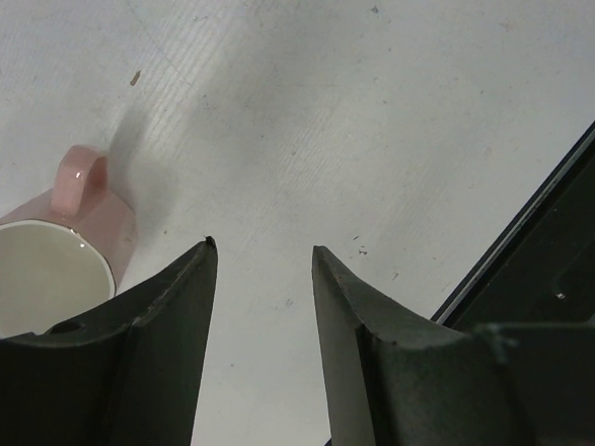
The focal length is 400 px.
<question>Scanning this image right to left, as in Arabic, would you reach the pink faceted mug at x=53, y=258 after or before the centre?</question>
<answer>after</answer>
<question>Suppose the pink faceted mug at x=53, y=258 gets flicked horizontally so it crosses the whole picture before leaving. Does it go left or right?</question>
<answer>right</answer>
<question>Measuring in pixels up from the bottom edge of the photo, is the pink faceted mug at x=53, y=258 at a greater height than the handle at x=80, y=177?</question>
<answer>no</answer>
